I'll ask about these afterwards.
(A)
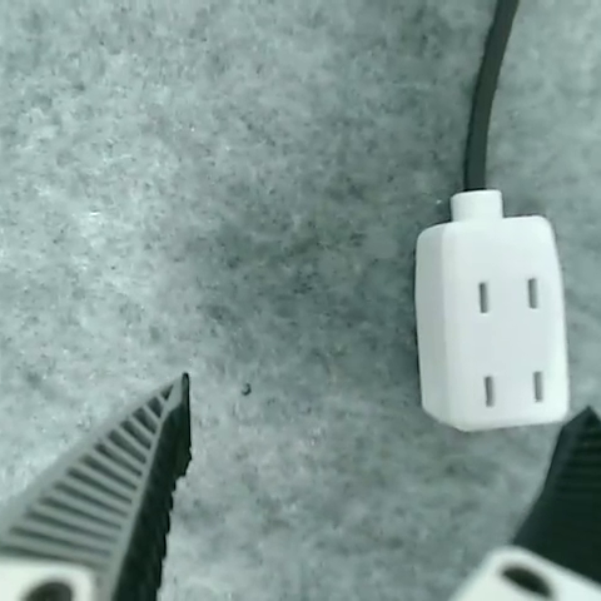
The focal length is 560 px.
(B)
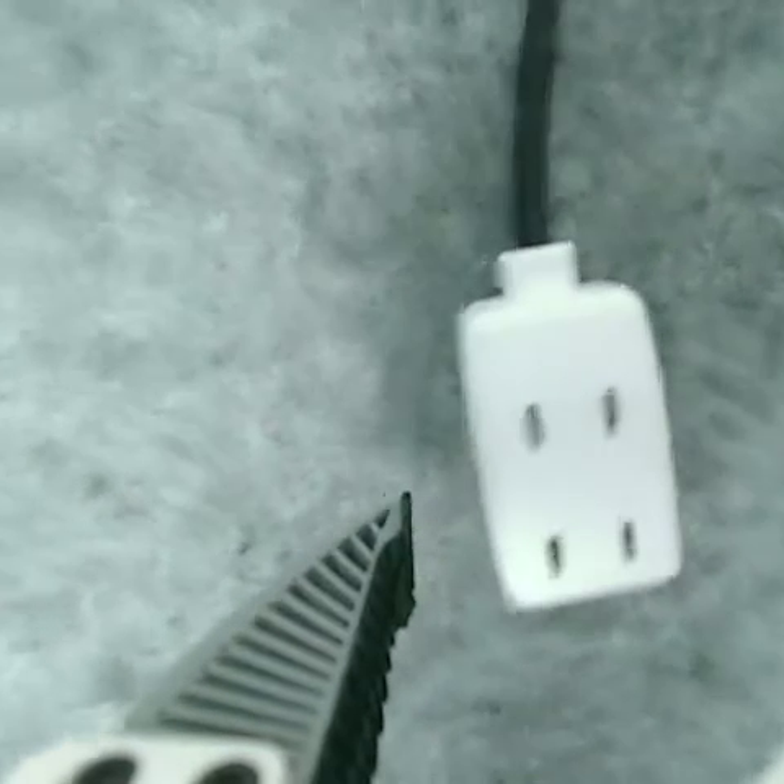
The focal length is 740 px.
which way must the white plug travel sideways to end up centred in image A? Left
